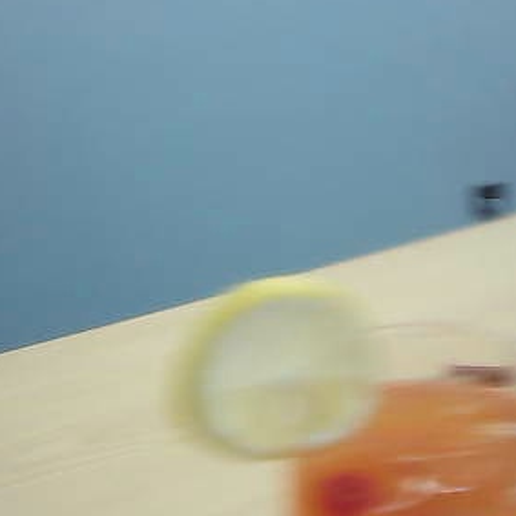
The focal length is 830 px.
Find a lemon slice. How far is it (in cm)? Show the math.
Pixel: (278, 372)
Edge pixels: (276, 278), (276, 456)
Span in the image = 456 - 278 = 178 px
Real span ~ 4.5 cm
Distance = focal length * real span / span in the image = 830 * 4.5 / 178 = 21.0 cm
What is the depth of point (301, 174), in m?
1.95
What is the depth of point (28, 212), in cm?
164.6
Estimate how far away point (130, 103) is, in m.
1.67
